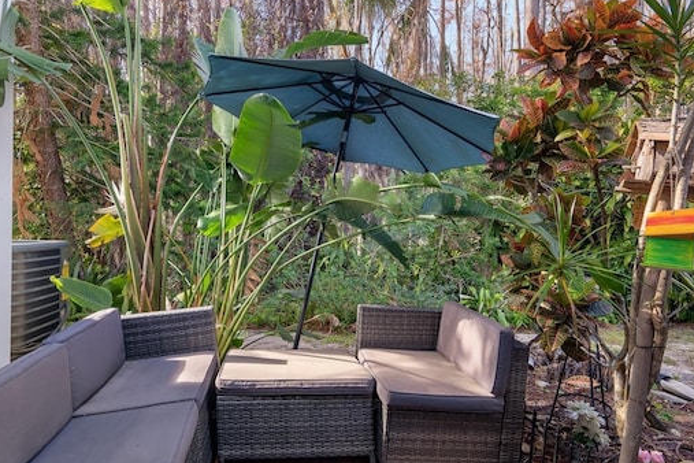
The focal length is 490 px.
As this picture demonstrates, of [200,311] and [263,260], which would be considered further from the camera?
[263,260]

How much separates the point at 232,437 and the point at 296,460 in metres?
0.40

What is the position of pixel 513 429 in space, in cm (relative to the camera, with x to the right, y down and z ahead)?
(82, 98, 250)

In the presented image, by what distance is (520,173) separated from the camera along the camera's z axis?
3014mm

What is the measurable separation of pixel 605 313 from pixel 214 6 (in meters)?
5.84

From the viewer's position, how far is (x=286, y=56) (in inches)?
131

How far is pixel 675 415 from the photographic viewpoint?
3292 millimetres

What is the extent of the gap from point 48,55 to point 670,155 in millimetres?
4618

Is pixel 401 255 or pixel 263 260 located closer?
pixel 401 255

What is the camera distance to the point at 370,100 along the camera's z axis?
3036 mm

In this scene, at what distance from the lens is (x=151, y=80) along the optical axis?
18.3 feet

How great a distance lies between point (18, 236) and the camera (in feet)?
15.5

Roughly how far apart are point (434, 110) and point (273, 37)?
441 cm

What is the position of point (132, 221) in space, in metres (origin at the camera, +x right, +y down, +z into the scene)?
(-1.28, -0.06, 2.85)

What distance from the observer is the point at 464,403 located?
7.69ft

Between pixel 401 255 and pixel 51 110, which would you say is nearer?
pixel 401 255

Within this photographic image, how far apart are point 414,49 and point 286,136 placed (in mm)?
7312

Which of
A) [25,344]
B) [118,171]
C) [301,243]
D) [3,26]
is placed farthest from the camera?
[301,243]

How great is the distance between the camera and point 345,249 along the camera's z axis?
560cm

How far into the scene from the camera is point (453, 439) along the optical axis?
2464 millimetres

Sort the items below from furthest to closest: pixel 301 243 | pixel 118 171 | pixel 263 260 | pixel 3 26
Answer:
pixel 301 243 > pixel 263 260 > pixel 118 171 > pixel 3 26

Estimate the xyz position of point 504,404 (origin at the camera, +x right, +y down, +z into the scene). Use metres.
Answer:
(0.76, 0.84, 2.45)

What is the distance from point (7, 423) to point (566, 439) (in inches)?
105
